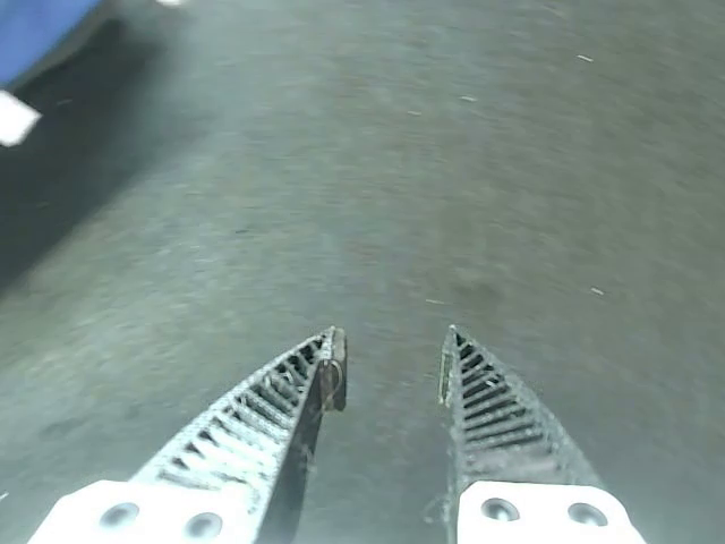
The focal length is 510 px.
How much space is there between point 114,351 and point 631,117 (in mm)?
214

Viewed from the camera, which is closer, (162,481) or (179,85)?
(162,481)

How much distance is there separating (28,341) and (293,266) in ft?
0.297

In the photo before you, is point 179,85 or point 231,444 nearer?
point 231,444

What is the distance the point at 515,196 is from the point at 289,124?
0.304 feet

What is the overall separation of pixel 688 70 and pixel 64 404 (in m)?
0.272

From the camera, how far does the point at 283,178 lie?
196 millimetres

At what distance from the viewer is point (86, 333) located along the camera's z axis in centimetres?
17.3

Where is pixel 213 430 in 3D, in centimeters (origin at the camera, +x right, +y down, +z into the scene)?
(-2.6, 3.1, 9.6)

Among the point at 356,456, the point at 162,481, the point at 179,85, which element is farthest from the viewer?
the point at 179,85

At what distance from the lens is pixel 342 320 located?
17.6cm

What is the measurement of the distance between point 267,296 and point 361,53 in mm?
112

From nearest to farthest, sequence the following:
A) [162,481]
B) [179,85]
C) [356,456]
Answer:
1. [162,481]
2. [356,456]
3. [179,85]

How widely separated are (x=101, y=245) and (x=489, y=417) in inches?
5.84

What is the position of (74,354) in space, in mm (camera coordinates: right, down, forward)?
(-93, 30, 170)

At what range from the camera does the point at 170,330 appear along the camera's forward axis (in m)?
0.174

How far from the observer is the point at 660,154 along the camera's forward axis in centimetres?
20.3

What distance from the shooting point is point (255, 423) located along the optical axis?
0.098 metres

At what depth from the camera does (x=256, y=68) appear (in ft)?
0.701

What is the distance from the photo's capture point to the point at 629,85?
0.705ft

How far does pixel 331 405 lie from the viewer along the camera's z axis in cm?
12.6

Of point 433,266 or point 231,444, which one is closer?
point 231,444

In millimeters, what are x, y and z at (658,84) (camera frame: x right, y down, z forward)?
(126, -75, 216)
